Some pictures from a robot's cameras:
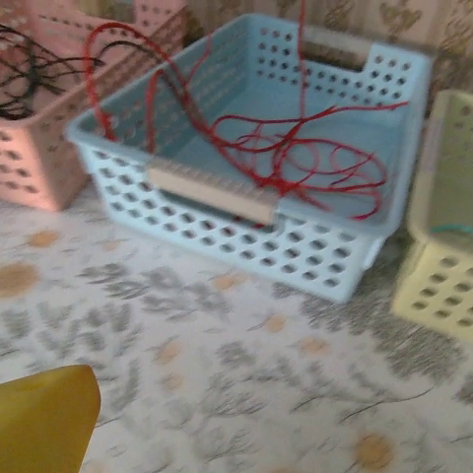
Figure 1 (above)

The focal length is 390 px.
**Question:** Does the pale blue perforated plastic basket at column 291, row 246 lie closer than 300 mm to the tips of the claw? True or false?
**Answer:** True

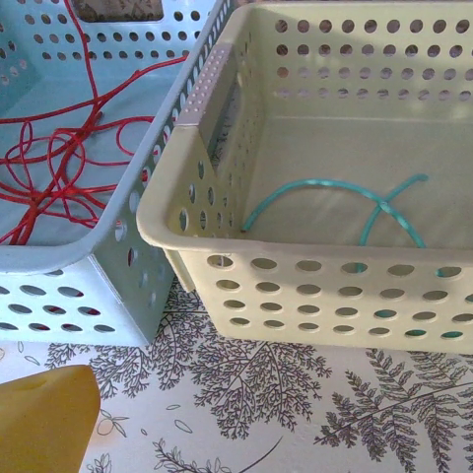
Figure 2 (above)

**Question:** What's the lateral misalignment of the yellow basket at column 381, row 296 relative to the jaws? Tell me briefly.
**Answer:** That's 34 mm to the right.

